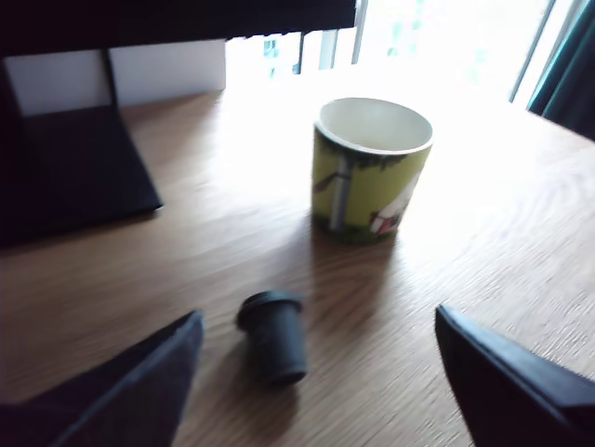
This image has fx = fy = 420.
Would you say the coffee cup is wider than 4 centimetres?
Yes.

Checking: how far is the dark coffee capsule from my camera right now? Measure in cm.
21.4 centimetres.

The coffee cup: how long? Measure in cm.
10.6 centimetres.

